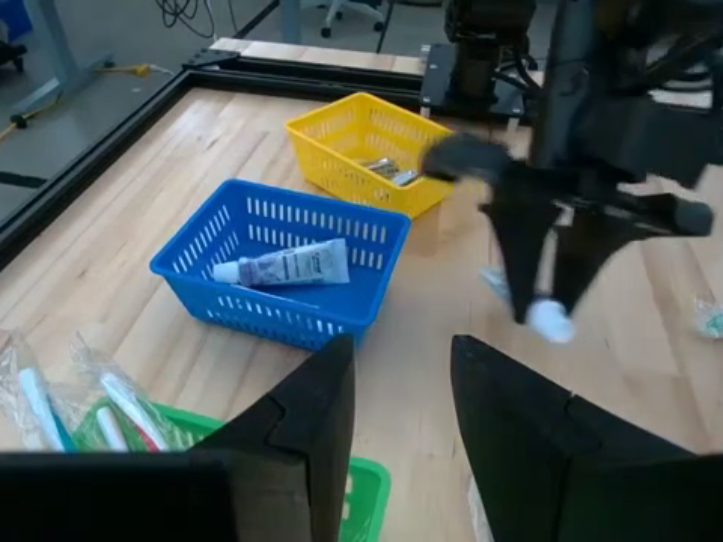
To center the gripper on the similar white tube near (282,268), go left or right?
left

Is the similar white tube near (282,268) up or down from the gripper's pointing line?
Shift down.

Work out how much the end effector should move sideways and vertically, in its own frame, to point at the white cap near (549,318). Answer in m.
Move 0.102 m to the right and 0.068 m down.

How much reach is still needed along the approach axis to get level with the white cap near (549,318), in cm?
Still 16.9 cm.

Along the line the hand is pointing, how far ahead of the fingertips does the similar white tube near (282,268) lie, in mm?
252 mm more.

